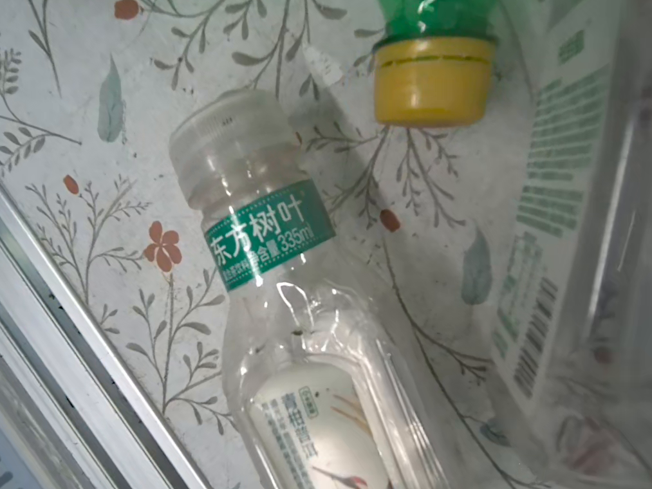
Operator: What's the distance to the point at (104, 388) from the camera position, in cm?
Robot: 19.8 cm
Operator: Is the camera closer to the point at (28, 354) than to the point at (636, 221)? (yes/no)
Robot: no
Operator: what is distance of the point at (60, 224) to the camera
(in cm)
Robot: 18.8 cm
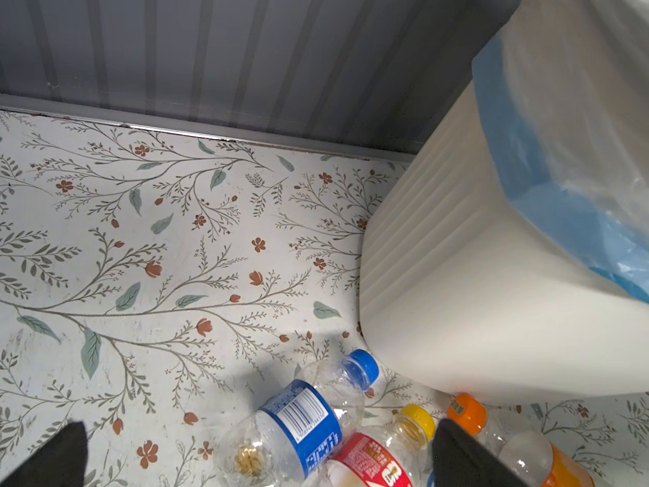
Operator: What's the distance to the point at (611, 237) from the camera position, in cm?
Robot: 17.4 cm
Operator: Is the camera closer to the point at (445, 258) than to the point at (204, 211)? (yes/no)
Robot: yes
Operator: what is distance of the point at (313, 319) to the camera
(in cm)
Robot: 37.2 cm
